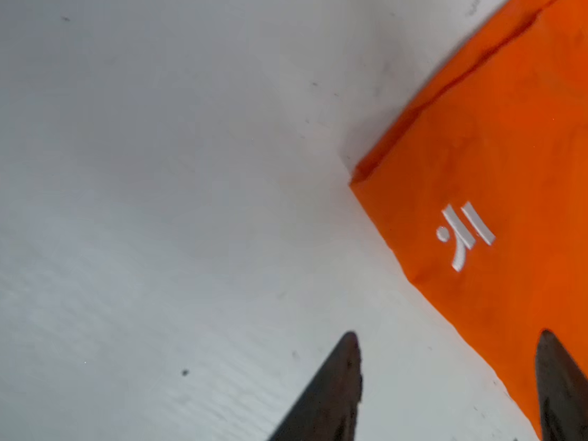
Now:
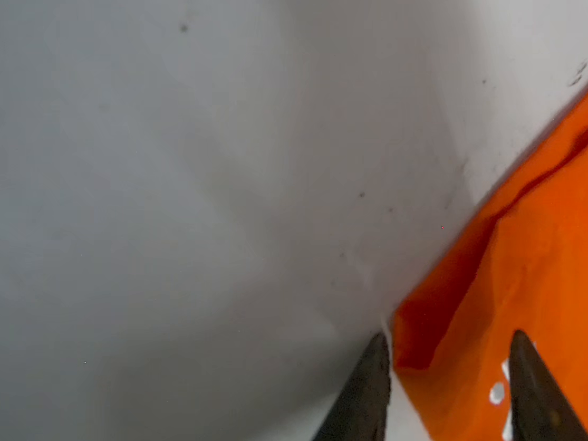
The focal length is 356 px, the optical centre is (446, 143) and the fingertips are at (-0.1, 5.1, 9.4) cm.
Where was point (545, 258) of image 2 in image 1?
[469, 139]
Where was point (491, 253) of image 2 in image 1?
[419, 133]
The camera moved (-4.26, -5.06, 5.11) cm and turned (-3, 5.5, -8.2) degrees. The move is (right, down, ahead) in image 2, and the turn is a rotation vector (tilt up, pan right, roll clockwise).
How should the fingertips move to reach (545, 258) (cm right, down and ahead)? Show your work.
Match in image 1: (469, 139)
Lens distortion: small
Without the rotation = (469, 139) rotated by (3, -5.5, 8.2) degrees = (437, 121)
Disparity in y = 121 − 258 = -137 px
Pixels from centre = 121 − 143 = -22 px
Depth = (focal length × move down − pixels from centre × move ahead) ÷ disparity = (356 × (-5.06) − (-22) × 5.11) ÷ (-137) = (-1801.36 − (-112.42)) ÷ (-137) = -1688.94 ÷ (-137) = 12.3 cm
Right of the camera ≈ 3.4 cm
Down from the camera ≈ 3.7 cm
Offset = (right, down, depth) − fingertips = (3.4, 3.7, 12.3) − (-0.1, 5.1, 9.4) = (3.5, -1.4, 2.9) cm
Between the fingers? no
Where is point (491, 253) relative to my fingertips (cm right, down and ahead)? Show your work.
Match in image 1: (419, 133)
Lens distortion: small
Without the rotation = (419, 133) rotated by (3, -5.5, 8.2) degrees = (387, 108)
Disparity in y = 108 − 253 = -145 px
Pixels from centre = 108 − 143 = -35 px
Depth = (focal length × move down − pixels from centre × move ahead) ÷ disparity = (356 × (-5.06) − (-35) × 5.11) ÷ (-145) = (-1801.36 − (-178.85)) ÷ (-145) = -1622.51 ÷ (-145) = 11.2 cm
Right of the camera ≈ 1.4 cm
Down from the camera ≈ 3.2 cm
Offset = (right, down, depth) − fingertips = (1.4, 3.2, 11.2) − (-0.1, 5.1, 9.4) = (1.5, -1.9, 1.8) cm
Between the fingers? no
